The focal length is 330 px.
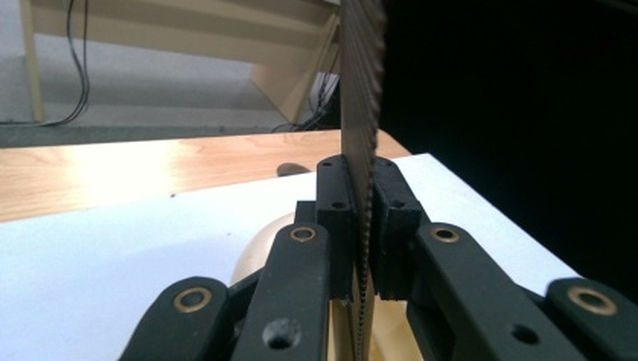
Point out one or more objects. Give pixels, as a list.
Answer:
- thin dark strip [361, 111]

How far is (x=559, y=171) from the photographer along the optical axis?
96.6 cm

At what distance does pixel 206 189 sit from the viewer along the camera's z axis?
285 millimetres

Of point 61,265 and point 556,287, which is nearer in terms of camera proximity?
point 556,287

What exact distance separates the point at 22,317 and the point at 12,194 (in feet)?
0.378

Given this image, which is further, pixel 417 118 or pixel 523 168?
pixel 417 118

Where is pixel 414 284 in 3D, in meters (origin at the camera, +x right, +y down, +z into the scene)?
(0.023, 0.025, 0.081)

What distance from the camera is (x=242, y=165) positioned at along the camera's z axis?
359 mm

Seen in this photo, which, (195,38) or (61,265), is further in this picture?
(195,38)

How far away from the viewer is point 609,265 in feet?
2.988

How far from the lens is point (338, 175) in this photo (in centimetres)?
10.9

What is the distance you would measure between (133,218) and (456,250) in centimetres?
23.2

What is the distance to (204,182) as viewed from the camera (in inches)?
12.49

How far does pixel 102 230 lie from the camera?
219 mm

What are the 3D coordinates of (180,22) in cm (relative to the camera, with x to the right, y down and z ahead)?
(-52.9, -60.5, 125.4)

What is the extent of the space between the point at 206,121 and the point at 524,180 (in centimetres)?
137.3

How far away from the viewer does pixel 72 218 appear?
218 mm

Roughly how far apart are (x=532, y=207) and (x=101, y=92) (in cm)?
179.9
